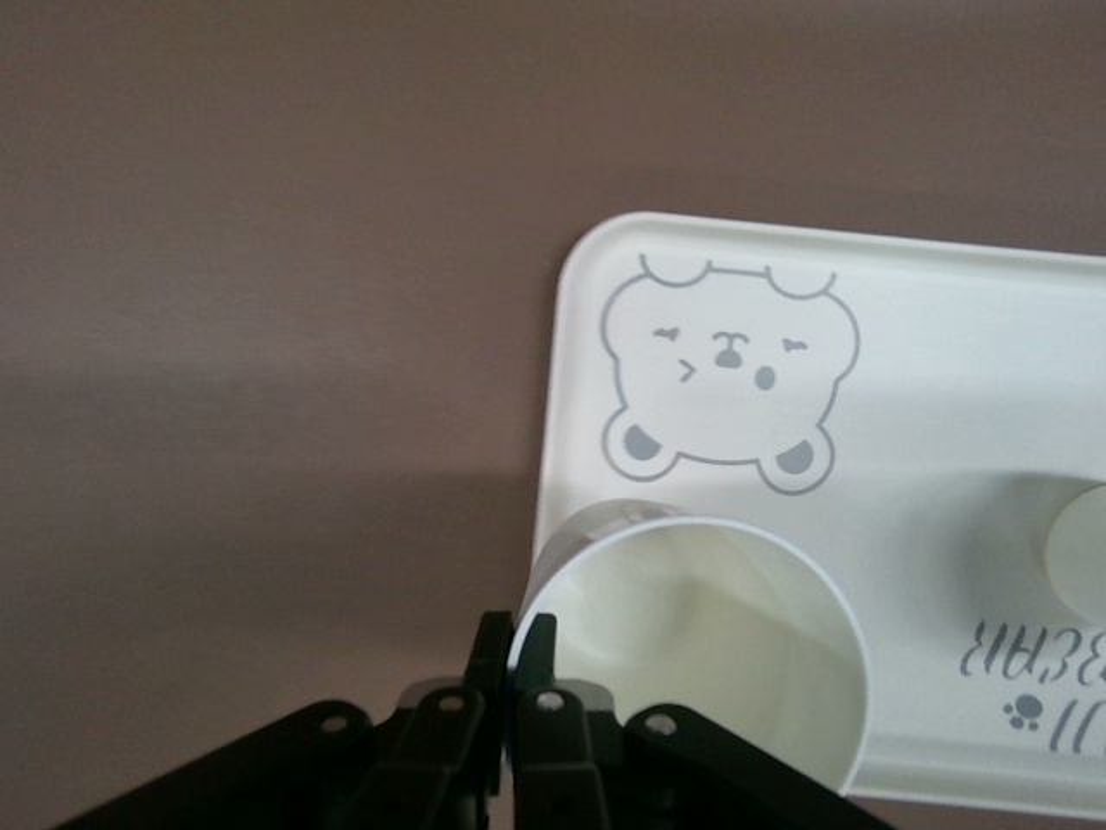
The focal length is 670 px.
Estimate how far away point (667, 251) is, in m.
0.266
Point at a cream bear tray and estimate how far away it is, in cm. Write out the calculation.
Pixel: (885, 402)
Endpoints: (542, 483), (1046, 532)
Apparent size = √((1046 − 542)² + (532 − 483)²) = 506 px
Physical size ≈ 20.7 cm
Depth = focal length × physical size / apparent size = 670 × 20.7 / 506 = 27.4 cm
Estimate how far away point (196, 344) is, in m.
0.272
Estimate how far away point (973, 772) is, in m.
0.275
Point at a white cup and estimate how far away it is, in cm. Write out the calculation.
Pixel: (1077, 535)
Endpoints: (1075, 498), (1075, 611)
Apparent size = 611 − 498 = 113 px
Physical size ≈ 4.5 cm
Depth = focal length × physical size / apparent size = 670 × 4.5 / 113 = 26.7 cm
